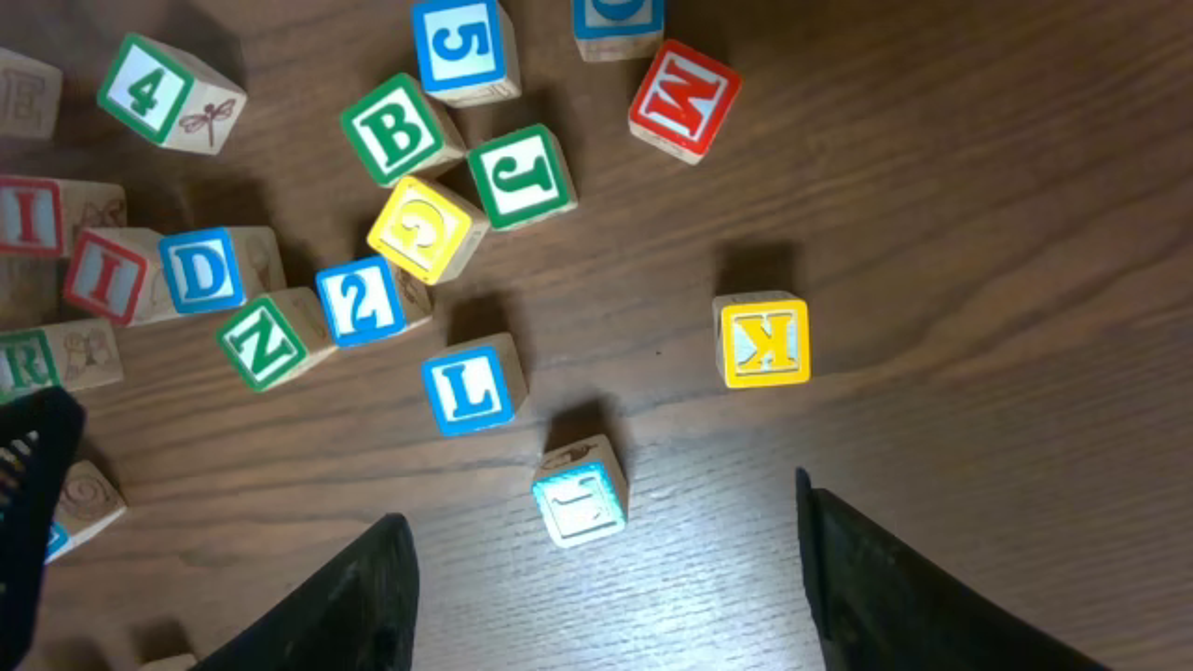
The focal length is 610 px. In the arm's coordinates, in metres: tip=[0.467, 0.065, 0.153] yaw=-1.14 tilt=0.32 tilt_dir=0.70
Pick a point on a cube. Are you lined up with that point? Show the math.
Cube: pixel (519, 166)
Spot straight below the gripper: (626, 371)
Error right in the picture ≈ -0.037 m
Error up in the picture ≈ 0.078 m
Picture right, in the arm's axes = (cos(yaw), sin(yaw)) = (cos(-1.14), sin(-1.14)) = (0.418, -0.909)
Picture up, in the arm's axes = (-sin(yaw), cos(yaw)) = (0.909, 0.418)
Move = error right · picture right + error up · picture up = -0.037 · (0.418, -0.909) + 0.078 · (0.909, 0.418) = (0.055, 0.066) m
New position = tip + move = (0.467, 0.065) + (0.055, 0.066) = (0.522, 0.131) m
Distance to move = √(0.055² + 0.066²) = 0.086 m
Lined up (within 0.02 m)? 0.086 ≥ 0.02, so no
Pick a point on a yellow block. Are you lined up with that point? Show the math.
Yellow block: pixel (765, 327)
Spot straight below the gripper: (626, 371)
Error right in the picture ≈ 0.050 m
Error up in the picture ≈ 0.023 m
Picture right, in the arm's axes = (cos(yaw), sin(yaw)) = (cos(-1.14), sin(-1.14)) = (0.418, -0.909)
Picture up, in the arm's axes = (-sin(yaw), cos(yaw)) = (0.909, 0.418)
Move = error right · picture right + error up · picture up = 0.050 · (0.418, -0.909) + 0.023 · (0.909, 0.418) = (0.042, -0.036) m
New position = tip + move = (0.467, 0.065) + (0.042, -0.036) = (0.509, 0.029) m
Distance to move = √(0.042² + (-0.036)²) = 0.055 m
Lined up (within 0.02 m)? 0.055 ≥ 0.02, so no
